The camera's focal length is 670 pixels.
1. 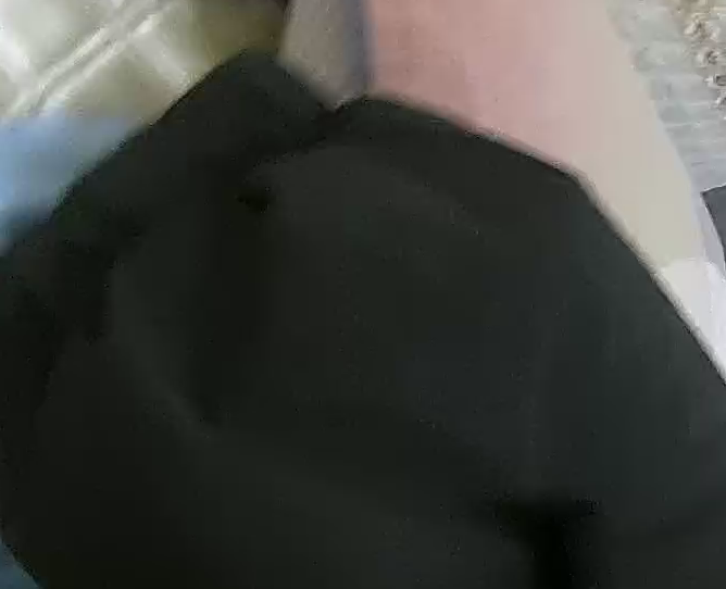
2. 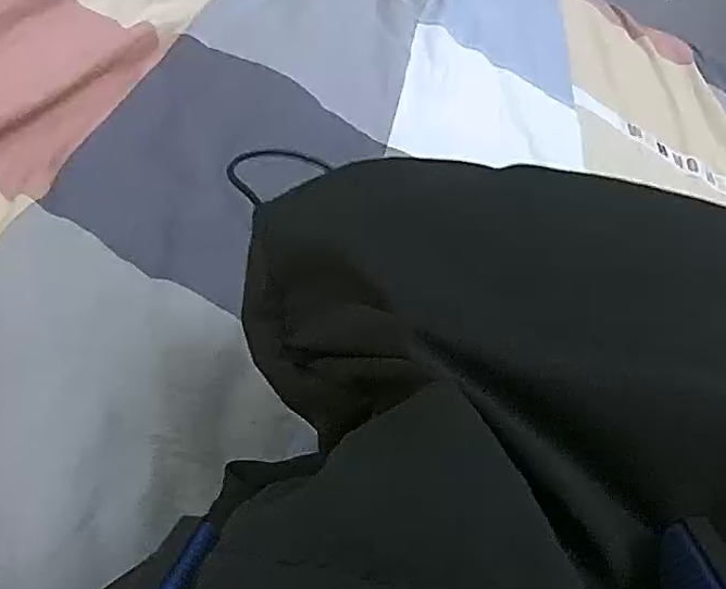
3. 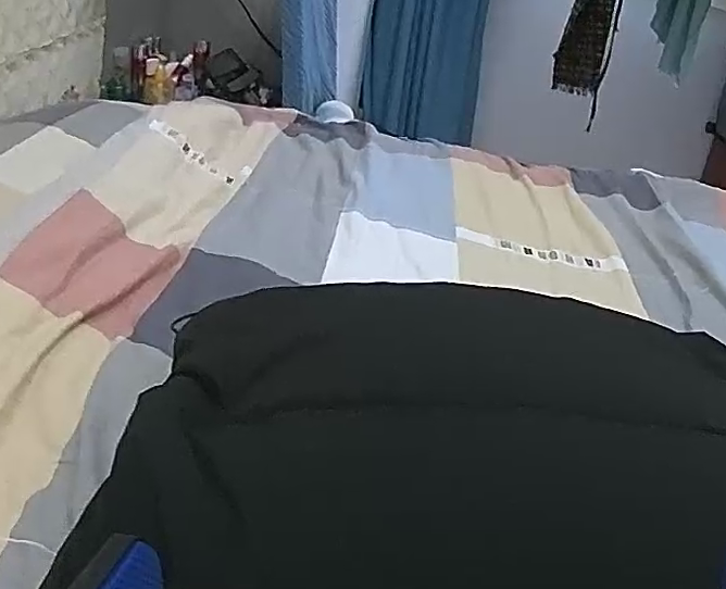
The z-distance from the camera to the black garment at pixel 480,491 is 11.5 inches.
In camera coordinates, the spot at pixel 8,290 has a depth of 23.4 inches.
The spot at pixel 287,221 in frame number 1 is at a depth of 4.4 inches.
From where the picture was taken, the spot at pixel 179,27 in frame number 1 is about 7.7 inches away.
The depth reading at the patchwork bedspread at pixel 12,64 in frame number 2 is 13.2 inches.
